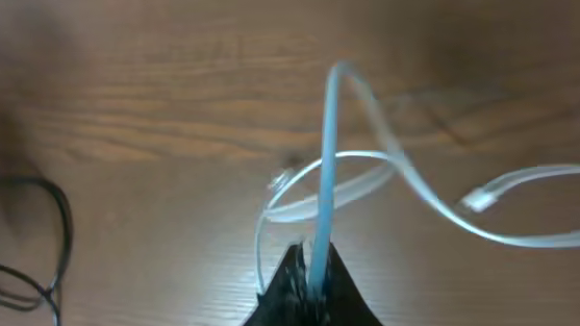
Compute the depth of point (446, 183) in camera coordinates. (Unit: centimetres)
~26 centimetres

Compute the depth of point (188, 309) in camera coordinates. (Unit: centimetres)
~31 centimetres

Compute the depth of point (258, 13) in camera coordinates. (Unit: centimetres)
~29 centimetres

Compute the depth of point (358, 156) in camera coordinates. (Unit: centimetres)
~28 centimetres

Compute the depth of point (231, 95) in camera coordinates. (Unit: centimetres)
~30 centimetres

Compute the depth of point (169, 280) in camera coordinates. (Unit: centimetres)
~31 centimetres

